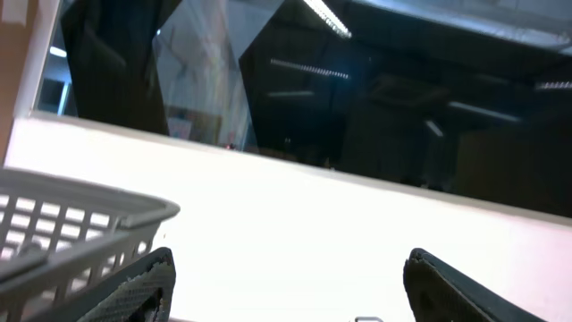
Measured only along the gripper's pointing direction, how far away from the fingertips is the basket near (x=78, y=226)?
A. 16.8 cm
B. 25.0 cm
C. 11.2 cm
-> B. 25.0 cm
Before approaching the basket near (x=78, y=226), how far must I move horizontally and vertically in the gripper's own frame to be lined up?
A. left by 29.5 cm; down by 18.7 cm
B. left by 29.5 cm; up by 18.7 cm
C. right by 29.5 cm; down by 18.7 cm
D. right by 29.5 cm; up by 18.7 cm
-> A. left by 29.5 cm; down by 18.7 cm
